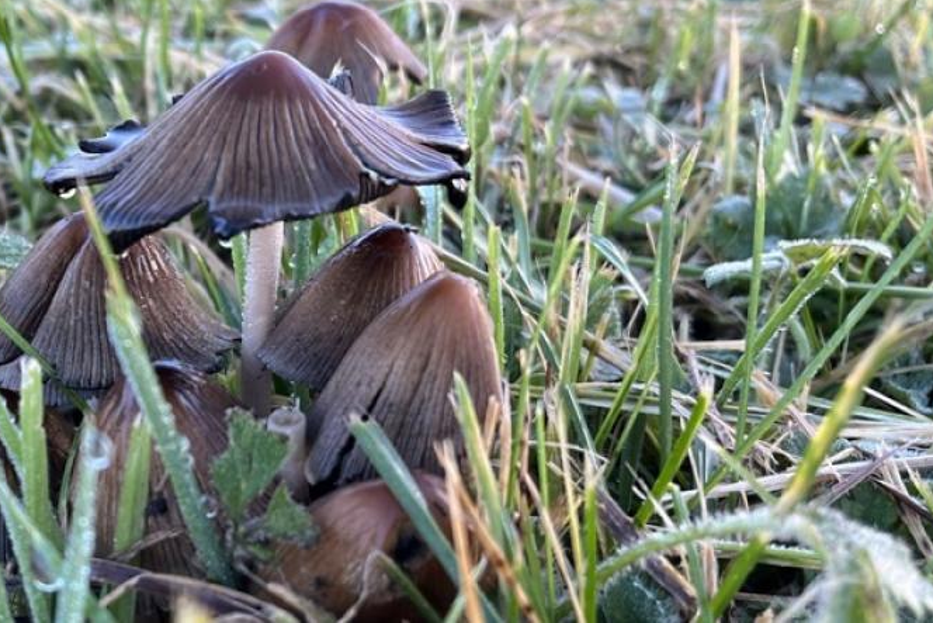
Work out how long the bell-shaped mushroom cap @ (262, 153) is. Reply in plain English. About 0.051 m.
